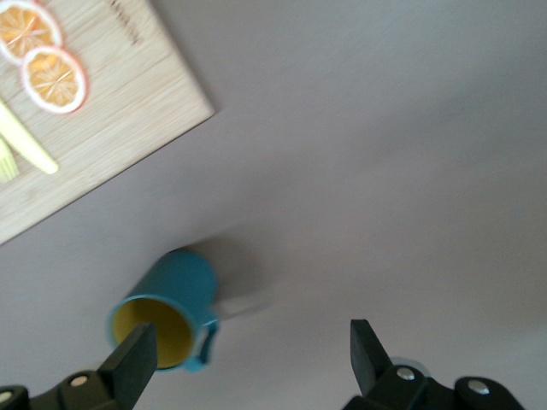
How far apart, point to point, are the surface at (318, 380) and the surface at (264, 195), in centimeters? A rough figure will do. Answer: Around 25 centimeters
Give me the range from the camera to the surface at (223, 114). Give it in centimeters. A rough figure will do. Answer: Around 33 centimeters
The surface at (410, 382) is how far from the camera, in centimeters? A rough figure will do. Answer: Around 10 centimeters
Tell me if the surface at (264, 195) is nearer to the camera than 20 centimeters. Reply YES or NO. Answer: NO
